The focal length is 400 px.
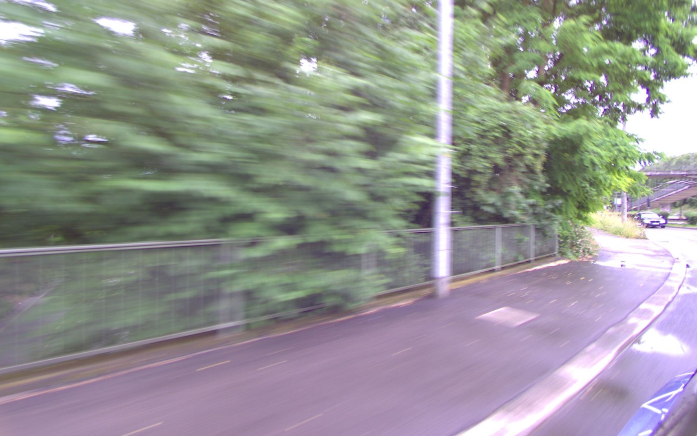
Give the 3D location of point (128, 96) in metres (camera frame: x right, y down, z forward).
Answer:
(-1.83, -0.97, 3.26)

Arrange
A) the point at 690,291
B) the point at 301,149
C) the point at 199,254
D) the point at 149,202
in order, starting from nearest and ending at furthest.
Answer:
the point at 149,202 → the point at 199,254 → the point at 301,149 → the point at 690,291

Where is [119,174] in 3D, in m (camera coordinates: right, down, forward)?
(-2.03, -0.37, 3.49)

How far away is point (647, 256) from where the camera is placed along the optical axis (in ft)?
43.0

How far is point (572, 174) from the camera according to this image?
35.6 ft

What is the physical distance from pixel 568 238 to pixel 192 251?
1238 centimetres

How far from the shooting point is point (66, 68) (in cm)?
322

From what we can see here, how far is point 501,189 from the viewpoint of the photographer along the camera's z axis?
9740 millimetres

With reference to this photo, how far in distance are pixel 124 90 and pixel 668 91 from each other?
1733 cm

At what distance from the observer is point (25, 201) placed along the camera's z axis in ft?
10.1

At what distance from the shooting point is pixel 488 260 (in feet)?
28.5

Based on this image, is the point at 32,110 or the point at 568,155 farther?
the point at 568,155

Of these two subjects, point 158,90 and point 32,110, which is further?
point 158,90

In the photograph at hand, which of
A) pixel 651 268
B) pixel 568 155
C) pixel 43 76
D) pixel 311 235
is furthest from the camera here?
pixel 568 155

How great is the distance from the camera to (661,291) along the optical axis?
7471 mm

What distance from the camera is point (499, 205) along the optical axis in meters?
9.53

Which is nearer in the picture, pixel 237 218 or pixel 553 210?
pixel 237 218

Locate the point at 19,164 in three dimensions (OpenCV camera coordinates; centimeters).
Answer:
(-269, -42, 318)

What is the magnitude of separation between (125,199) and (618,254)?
1438 centimetres

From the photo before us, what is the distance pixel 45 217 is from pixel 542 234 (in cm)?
1083

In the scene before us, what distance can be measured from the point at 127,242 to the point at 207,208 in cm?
82

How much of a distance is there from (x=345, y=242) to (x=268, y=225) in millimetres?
939

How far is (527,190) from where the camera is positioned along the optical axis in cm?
1130
